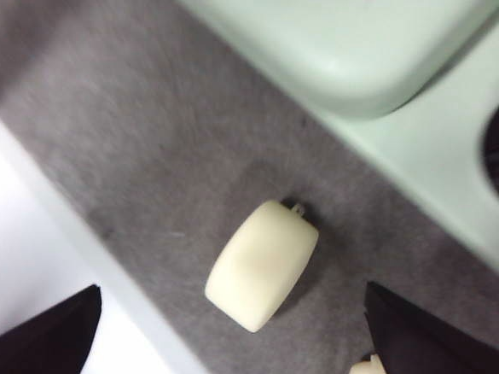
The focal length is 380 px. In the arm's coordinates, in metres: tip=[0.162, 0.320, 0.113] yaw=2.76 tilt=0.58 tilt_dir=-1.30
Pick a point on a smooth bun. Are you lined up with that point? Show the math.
Smooth bun: at (263, 265)
Going straight down, the gripper lands at: (277, 278)
Offset right in the image ≈ -0.007 m
Offset up in the image ≈ 0.006 m
Image right, in the arm's axes = (cos(yaw), sin(yaw)) = (cos(2.76), sin(2.76)) = (-0.928, 0.372)
Image up, in the arm's axes = (-sin(yaw), cos(yaw)) = (-0.372, -0.928)
Move = offset right × image right + offset up × image up = -0.007 × (-0.928, 0.372) + 0.006 × (-0.372, -0.928) = (0.004, -0.008) m
Target = tip + move = (0.162, 0.320) + (0.004, -0.008) = (0.166, 0.312) m
Length of the move = √(0.004² + (-0.008)²) = 0.009 m
Lined up (within 0.02 m)? 0.009 < 0.02, so yes
